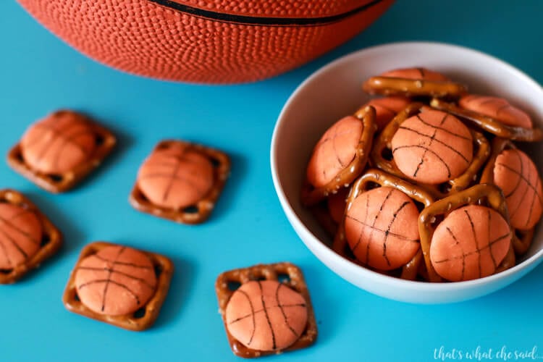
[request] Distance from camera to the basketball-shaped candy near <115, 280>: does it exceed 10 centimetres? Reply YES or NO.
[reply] YES
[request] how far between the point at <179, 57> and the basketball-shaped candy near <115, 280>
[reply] 6.6 centimetres
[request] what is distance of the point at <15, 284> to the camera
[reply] 27.5 centimetres
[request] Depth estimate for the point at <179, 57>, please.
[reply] 26.6 centimetres
